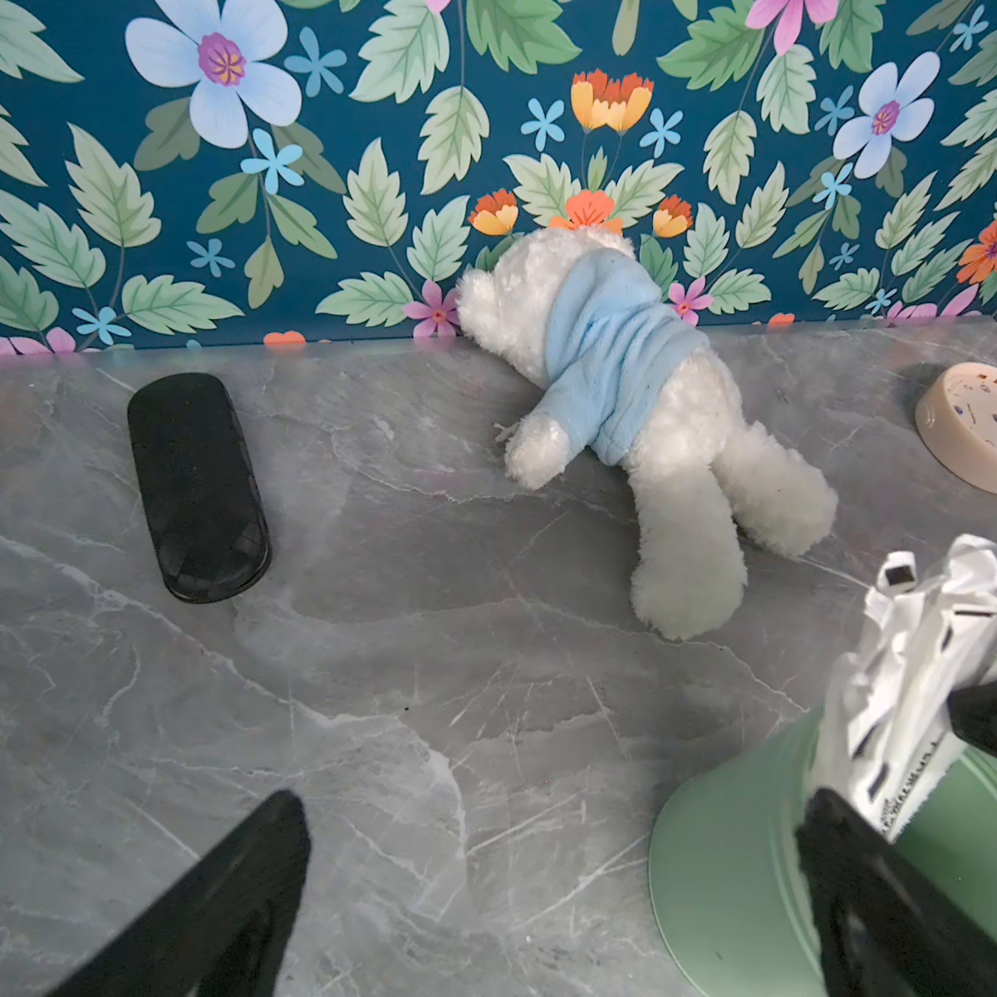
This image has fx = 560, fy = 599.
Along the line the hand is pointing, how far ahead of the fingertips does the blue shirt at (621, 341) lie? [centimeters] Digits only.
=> 31.3
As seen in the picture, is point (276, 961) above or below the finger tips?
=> below
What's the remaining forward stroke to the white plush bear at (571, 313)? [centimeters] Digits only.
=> 33.2
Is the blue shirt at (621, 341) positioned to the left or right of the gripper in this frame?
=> right
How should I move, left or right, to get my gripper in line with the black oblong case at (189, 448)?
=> left
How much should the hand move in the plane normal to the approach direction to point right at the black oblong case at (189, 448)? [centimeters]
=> left: 23.7 and down: 4.3
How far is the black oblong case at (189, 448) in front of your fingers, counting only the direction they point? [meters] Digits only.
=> 0.267
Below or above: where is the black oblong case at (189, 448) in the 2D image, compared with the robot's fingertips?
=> above
